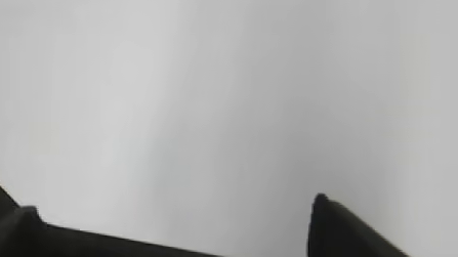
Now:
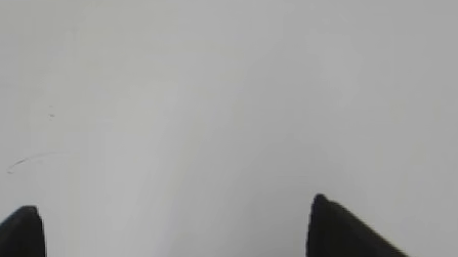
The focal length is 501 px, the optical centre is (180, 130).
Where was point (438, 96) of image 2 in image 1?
out of view
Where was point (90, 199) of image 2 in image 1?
[101, 76]
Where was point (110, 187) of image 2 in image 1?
[123, 64]
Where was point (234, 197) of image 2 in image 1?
[267, 85]
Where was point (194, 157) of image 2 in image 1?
[224, 32]
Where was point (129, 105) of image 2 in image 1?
out of view
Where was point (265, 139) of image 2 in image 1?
[314, 14]
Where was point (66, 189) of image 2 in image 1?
[72, 63]
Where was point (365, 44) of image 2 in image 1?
out of view
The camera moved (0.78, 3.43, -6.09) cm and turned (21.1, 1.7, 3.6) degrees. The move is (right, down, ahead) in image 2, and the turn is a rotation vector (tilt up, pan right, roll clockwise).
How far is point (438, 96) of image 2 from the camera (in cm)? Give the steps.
Same point in image 1: out of view, so can't triangulate
Estimated depth ≈ 40.8 cm
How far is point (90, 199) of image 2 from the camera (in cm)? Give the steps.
Same point in image 1: (101, 76)
Lens distortion: small
Corrected for the turn = (101, 76) rotated by (-21.1, -1.7, -3.6) degrees = (85, 270)
Shift in y = 270 - 199 = 71 px
Pixels from centre = 270 - 130 = 140 px
Depth = (focal length · move down - pixels from centre · move ahead) / shift = (501 · 3.43 - 140 · (-6.09)) / 71 = (1718.43 - (-852.6)) / 71 = 2571.03 / 71 = 36.2 cm
